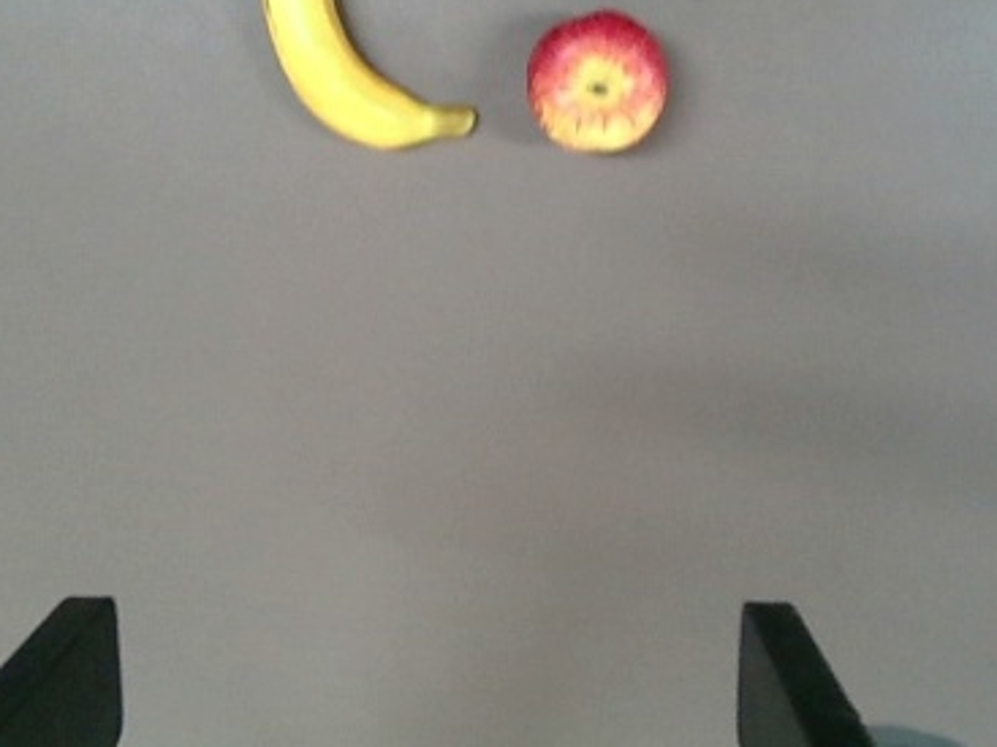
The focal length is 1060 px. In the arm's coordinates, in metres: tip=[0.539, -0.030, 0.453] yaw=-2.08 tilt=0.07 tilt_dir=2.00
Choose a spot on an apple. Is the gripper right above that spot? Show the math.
Apple: pixel (599, 69)
Going straight down, the gripper lands at: (512, 249)
Offset right in the picture ≈ 0.047 m
Offset up in the picture ≈ 0.102 m
Picture right, in the arm's axes = (cos(yaw), sin(yaw)) = (cos(-2.08), sin(-2.08)) = (-0.487, -0.873)
Picture up, in the arm's axes = (-sin(yaw), cos(yaw)) = (0.873, -0.487)
Move = offset right × picture right + offset up × picture up = 0.047 × (-0.487, -0.873) + 0.102 × (0.873, -0.487) = (0.066, -0.091) m
Goal = tip + move = (0.539, -0.030) + (0.066, -0.091) = (0.605, -0.121) m
Length of the move = √(0.066² + (-0.091)²) = 0.112 m
Lined up (within 0.02 m)? 0.112 ≥ 0.02, so no
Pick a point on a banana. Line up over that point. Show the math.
Banana: pixel (368, 110)
Going straight down, the gripper lands at: (512, 249)
Offset right in the picture ≈ -0.077 m
Offset up in the picture ≈ 0.083 m
Picture right, in the arm's axes = (cos(yaw), sin(yaw)) = (cos(-2.08), sin(-2.08)) = (-0.487, -0.873)
Picture up, in the arm's axes = (-sin(yaw), cos(yaw)) = (0.873, -0.487)
Move = offset right × picture right + offset up × picture up = -0.077 × (-0.487, -0.873) + 0.083 × (0.873, -0.487) = (0.110, 0.027) m
Goal = tip + move = (0.539, -0.030) + (0.110, 0.027) = (0.649, -0.003) m
Length of the move = √(0.110² + 0.027²) = 0.113 m
Lined up already (within 0.02 m)? 0.113 ≥ 0.02, so no
